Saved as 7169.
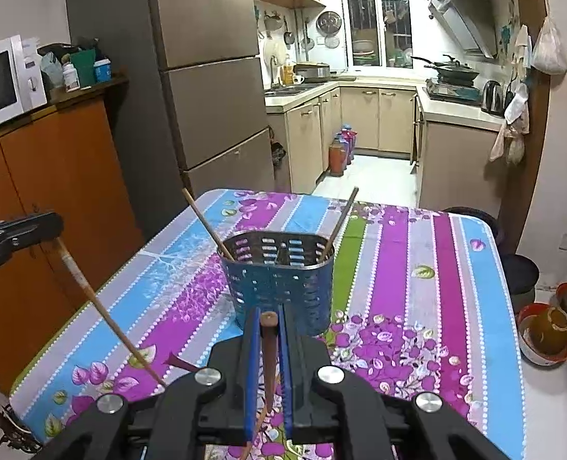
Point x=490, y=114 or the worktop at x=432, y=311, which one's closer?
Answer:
the worktop at x=432, y=311
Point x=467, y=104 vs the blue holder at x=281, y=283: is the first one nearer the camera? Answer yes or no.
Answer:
no
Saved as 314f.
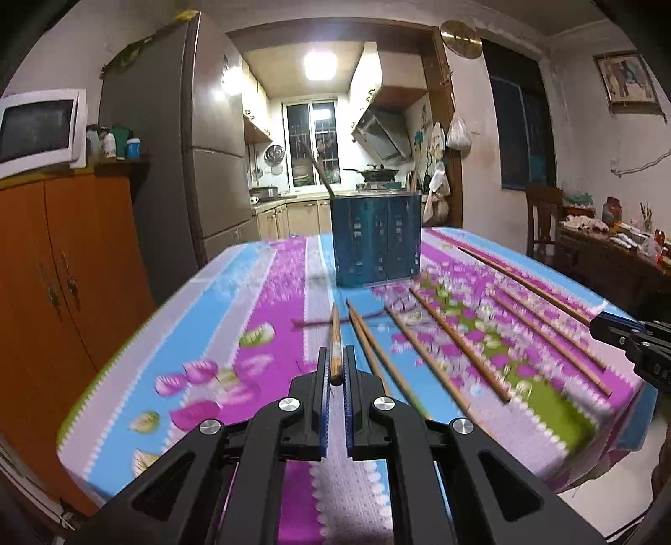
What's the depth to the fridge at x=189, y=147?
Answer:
0.73 m
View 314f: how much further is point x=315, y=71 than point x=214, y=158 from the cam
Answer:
1.31 m
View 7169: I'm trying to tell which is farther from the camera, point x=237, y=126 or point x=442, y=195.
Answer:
point x=442, y=195
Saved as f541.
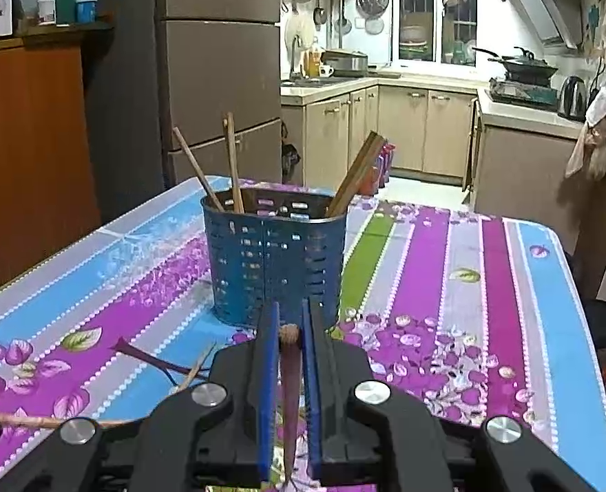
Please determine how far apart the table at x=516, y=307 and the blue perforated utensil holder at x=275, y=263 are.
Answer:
0.32 m
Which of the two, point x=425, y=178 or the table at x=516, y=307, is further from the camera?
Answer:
point x=425, y=178
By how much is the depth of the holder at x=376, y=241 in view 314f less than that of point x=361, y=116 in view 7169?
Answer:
2.61 m
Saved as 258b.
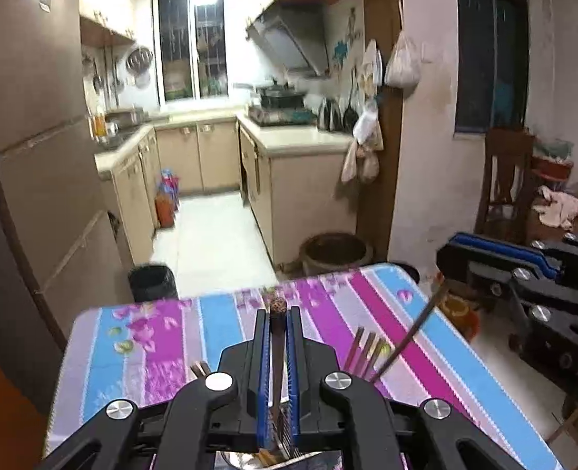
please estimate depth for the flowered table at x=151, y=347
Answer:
0.55 m
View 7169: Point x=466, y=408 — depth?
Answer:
0.31 m
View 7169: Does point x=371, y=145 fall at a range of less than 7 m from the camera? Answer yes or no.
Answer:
yes
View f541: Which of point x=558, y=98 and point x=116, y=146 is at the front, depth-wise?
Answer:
point x=116, y=146
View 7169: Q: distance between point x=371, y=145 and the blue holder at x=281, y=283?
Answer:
3.05 m
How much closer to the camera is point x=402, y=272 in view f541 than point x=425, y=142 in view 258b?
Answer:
0.89 m
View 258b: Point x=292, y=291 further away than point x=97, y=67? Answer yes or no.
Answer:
no
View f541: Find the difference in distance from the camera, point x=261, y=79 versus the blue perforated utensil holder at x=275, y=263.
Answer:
0.90 m
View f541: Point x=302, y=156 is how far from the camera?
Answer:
1.98 m
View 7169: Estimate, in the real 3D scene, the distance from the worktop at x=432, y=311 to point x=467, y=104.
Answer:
1.90 m
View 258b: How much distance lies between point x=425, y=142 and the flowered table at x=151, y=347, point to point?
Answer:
1.47 m
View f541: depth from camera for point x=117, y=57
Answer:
1.02 m
